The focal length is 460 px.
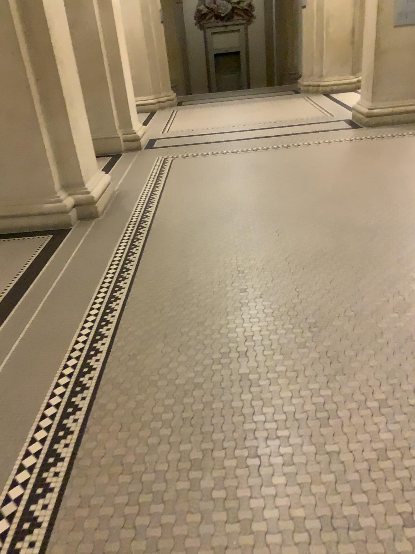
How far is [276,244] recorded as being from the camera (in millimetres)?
3119

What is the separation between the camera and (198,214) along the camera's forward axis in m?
3.78

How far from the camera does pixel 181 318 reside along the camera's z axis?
242 centimetres

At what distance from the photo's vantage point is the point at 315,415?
1.73 m

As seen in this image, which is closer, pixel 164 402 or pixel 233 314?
pixel 164 402

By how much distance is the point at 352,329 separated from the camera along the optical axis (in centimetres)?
219

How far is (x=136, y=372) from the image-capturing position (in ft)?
6.78

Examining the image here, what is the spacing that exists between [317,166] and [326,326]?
284 cm

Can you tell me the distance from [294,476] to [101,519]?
63 centimetres

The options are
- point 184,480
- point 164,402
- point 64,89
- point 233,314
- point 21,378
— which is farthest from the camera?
point 64,89

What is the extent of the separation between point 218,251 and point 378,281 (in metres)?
1.06

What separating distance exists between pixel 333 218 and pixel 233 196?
3.31 ft

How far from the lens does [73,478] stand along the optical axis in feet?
5.19

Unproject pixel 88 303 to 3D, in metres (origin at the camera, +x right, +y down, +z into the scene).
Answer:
(-0.69, 0.19, 2.66)

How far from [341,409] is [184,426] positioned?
1.99 feet

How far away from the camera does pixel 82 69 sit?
14.6 feet

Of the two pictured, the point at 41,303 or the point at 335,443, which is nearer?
the point at 335,443

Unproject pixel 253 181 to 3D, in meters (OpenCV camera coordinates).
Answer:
(0.45, -0.87, 4.48)

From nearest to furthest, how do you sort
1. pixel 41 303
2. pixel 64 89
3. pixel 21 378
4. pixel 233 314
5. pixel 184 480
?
pixel 184 480 < pixel 21 378 < pixel 233 314 < pixel 41 303 < pixel 64 89

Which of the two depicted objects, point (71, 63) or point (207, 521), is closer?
point (207, 521)

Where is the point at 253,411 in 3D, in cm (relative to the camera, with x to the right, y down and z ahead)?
(18, 54, 178)

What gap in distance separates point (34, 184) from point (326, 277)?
2495 mm

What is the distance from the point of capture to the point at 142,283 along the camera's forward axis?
2.80 meters
